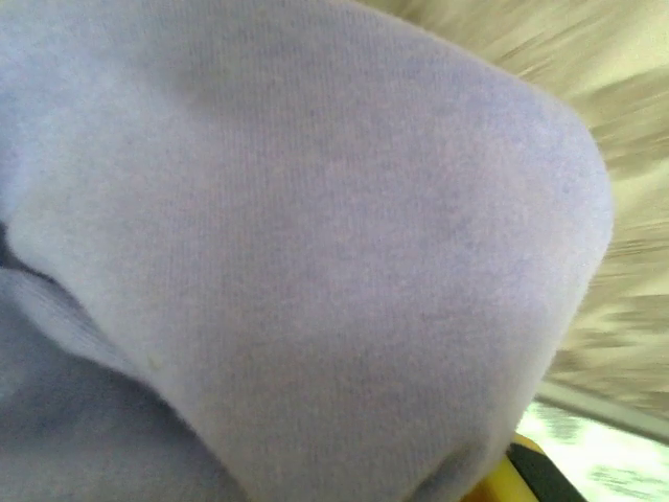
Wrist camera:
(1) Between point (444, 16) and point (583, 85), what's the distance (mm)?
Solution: 75
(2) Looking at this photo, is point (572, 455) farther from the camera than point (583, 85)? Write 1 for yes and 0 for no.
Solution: 1
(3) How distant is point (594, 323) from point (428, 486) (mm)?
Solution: 365
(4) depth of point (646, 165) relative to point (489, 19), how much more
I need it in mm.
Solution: 39
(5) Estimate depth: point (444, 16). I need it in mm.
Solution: 183
